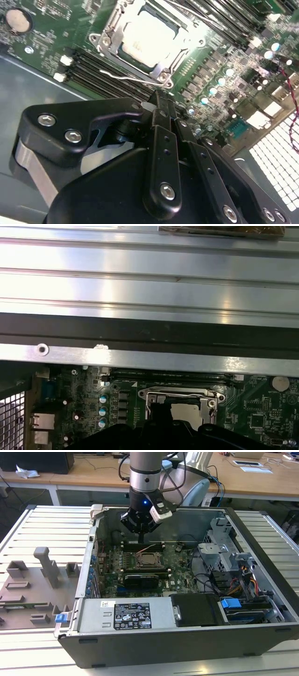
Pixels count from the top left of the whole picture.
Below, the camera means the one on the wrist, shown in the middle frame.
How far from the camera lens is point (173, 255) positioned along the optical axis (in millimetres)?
242

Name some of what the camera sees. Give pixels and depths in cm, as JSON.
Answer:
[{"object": "cpu cover", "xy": [180, 390], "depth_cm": 21.6}]

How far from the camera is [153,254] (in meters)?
0.24

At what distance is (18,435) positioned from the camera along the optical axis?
178mm

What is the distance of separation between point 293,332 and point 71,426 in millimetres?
237

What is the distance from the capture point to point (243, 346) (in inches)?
2.71

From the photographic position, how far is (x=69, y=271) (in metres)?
0.24

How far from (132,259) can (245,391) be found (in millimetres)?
216

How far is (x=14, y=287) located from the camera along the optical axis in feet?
0.80

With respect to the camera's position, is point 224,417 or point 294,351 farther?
point 224,417

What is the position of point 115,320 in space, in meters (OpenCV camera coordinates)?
(-0.012, -0.007, 0.069)

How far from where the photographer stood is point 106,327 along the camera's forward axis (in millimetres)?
69

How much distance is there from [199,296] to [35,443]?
25.5cm

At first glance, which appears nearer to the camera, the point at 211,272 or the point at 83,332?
the point at 83,332

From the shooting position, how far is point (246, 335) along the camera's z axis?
6.8 centimetres

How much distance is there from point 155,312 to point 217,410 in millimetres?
143

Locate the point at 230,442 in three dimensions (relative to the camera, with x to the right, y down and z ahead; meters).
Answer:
(0.042, 0.052, 0.094)

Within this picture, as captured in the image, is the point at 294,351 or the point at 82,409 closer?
the point at 294,351
